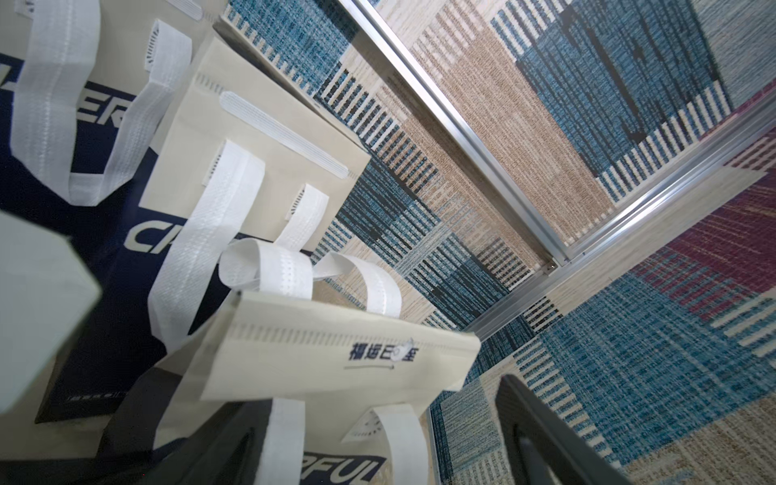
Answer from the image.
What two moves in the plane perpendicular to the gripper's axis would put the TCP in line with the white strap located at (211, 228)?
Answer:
3.8 inches left, 1.0 inches up
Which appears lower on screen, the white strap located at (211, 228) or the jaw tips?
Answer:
the jaw tips
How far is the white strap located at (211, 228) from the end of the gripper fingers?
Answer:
4.9 inches
